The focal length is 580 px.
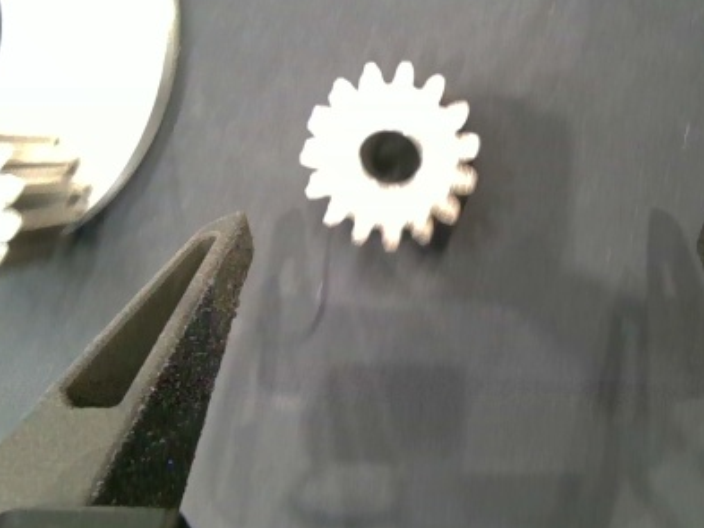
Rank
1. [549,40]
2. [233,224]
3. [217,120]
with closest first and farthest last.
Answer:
[233,224]
[549,40]
[217,120]

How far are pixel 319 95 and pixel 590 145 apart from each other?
0.245ft

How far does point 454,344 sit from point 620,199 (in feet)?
0.202

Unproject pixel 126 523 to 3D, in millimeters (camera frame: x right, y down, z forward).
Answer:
(-23, 27, 64)

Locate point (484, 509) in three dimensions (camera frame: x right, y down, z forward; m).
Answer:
(0.041, 0.075, 0.174)

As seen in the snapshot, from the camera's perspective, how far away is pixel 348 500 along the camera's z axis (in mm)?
182

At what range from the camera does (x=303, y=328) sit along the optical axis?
0.175m

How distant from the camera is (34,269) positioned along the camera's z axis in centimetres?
18.8

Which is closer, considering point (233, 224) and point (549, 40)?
point (233, 224)

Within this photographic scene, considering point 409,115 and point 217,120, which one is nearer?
point 409,115

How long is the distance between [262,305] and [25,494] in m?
0.108

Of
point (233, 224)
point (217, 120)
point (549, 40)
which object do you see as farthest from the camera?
point (217, 120)

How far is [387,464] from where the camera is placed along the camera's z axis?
0.583ft

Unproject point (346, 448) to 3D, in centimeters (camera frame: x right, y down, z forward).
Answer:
(-0.1, 5.6, 17.9)

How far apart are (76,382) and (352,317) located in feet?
0.308

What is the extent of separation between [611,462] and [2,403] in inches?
7.51

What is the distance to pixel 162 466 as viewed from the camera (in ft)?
0.288

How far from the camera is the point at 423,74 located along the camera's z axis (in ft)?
0.507

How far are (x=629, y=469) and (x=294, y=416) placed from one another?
3.98 inches

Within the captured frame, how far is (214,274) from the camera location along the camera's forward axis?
4.21 inches

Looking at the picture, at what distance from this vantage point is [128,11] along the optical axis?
16.1 cm

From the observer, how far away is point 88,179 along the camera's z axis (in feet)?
0.559

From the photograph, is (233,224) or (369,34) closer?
(233,224)
